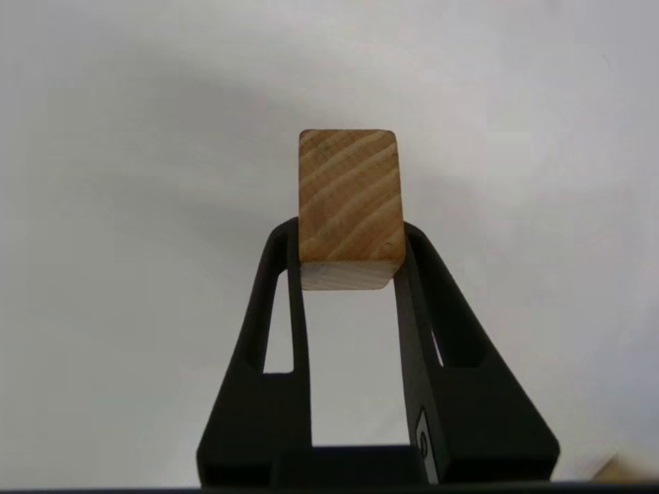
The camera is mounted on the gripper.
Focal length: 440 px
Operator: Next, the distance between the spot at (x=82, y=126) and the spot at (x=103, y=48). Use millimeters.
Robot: 36 mm
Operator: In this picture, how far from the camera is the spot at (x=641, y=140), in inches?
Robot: 8.8 in
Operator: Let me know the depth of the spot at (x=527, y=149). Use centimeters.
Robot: 21.9 cm
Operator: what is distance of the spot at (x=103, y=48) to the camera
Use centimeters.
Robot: 18.8 cm
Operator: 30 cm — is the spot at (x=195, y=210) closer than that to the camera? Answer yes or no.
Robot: yes
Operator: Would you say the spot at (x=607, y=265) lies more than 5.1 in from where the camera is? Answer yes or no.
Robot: yes
